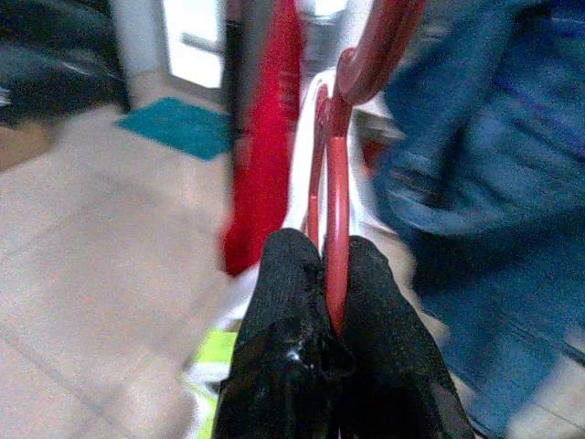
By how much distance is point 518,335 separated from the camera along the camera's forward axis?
346 mm

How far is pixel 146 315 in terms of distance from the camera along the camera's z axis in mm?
878

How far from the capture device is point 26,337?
0.826 meters

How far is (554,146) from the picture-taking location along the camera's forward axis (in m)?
0.327

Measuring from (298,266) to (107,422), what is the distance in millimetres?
857

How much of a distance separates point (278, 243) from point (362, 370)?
0.033 metres

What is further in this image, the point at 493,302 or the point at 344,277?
the point at 493,302

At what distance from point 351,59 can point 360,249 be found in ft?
0.128

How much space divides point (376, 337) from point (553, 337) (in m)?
0.347

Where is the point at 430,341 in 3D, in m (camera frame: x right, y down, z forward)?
(0.024, 0.022, 0.063)

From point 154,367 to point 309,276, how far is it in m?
0.860

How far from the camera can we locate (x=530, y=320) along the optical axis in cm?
33.6

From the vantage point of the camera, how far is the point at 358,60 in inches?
2.61

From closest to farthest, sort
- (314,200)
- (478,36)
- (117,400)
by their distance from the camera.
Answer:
1. (314,200)
2. (478,36)
3. (117,400)

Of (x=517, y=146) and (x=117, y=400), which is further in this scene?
(x=117, y=400)

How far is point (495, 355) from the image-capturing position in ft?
1.194

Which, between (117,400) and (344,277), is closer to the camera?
(344,277)

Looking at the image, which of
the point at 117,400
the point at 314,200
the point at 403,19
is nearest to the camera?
the point at 403,19

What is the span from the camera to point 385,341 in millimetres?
60

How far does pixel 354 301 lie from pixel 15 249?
117.0 cm

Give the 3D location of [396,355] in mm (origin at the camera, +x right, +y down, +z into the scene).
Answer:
(16, 22, 58)

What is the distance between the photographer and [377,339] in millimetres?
61

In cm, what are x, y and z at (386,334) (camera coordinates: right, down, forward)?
(1.5, 2.0, 6.1)
